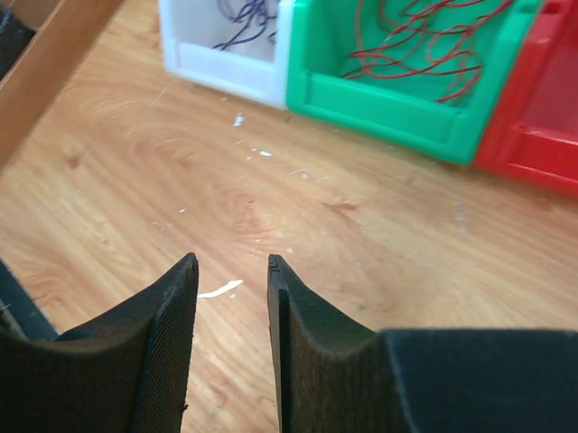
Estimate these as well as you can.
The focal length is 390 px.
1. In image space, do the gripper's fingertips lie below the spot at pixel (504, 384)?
no
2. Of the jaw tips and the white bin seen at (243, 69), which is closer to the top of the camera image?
the white bin seen at (243, 69)
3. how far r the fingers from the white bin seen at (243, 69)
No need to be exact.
18 centimeters
